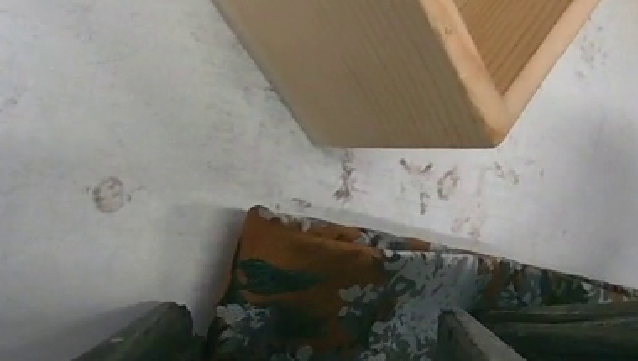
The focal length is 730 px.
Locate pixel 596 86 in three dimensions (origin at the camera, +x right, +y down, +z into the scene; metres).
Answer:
(0.098, -0.033, 0.255)

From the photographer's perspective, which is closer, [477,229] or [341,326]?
[341,326]

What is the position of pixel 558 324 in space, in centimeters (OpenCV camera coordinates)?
(6.3, 3.8, 18.6)

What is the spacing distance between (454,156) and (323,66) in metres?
0.072

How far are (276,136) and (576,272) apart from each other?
138 mm

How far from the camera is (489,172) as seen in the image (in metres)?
0.218

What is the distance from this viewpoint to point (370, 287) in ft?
0.533

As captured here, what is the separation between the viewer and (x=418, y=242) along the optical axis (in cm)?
19.4

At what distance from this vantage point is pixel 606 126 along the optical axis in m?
0.261

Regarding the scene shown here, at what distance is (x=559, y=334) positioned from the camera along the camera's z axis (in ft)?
0.589

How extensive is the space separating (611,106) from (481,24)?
0.125m

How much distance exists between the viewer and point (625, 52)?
10.49 inches

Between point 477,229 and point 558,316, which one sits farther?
point 477,229

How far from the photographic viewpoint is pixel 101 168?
14.1 centimetres

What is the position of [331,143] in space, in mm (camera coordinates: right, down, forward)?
(3, -8, 168)

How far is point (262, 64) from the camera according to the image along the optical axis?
0.529ft

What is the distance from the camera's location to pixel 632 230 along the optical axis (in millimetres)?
278

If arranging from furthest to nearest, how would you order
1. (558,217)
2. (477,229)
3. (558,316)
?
(558,217) → (477,229) → (558,316)

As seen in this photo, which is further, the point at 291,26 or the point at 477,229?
the point at 477,229

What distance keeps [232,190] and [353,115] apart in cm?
3.1

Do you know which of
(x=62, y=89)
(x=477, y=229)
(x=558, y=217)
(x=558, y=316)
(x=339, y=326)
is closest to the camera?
(x=62, y=89)

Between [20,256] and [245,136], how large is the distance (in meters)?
0.054

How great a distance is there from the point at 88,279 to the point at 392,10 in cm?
7.5
